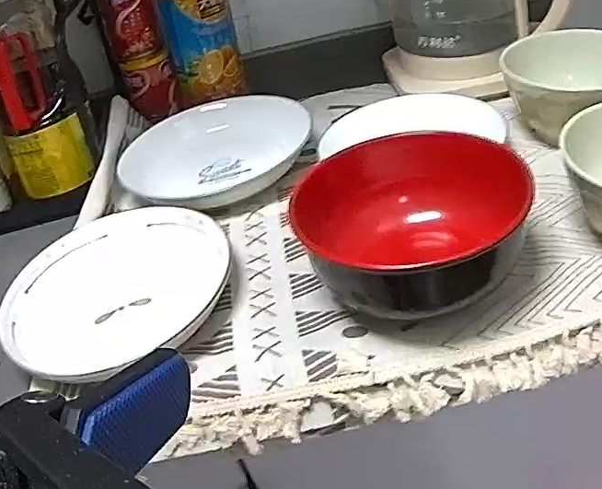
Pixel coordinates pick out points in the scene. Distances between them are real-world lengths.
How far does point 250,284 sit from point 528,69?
0.360 meters

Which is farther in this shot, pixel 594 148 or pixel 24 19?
pixel 24 19

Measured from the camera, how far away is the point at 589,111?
512 millimetres

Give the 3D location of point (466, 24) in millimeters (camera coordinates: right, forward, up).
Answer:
(171, 684, 232)

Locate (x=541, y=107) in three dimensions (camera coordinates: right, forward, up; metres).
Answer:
(0.215, 0.583, 0.123)

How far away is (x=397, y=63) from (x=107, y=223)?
39.9 cm

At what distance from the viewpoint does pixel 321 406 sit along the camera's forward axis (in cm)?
46.4

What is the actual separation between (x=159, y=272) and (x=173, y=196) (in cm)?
12.7

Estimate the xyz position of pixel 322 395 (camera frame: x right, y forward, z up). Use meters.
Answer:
(0.013, 0.456, -0.102)

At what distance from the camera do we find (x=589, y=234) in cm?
50.5

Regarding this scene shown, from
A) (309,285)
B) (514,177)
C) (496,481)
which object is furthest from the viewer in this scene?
(496,481)

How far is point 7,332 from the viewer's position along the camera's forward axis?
517 mm

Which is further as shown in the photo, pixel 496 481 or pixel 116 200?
pixel 116 200

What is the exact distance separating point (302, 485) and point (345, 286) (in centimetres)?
21.6

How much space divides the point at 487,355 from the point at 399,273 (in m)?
0.102

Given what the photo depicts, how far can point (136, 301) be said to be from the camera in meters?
0.556

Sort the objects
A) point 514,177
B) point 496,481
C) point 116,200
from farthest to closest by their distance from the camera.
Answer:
point 116,200, point 496,481, point 514,177

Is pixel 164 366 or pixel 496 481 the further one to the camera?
pixel 496 481

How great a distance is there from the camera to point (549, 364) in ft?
1.472

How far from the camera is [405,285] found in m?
0.412

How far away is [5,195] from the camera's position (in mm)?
735

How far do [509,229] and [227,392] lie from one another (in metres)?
0.215

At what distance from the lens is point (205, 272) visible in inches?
21.77
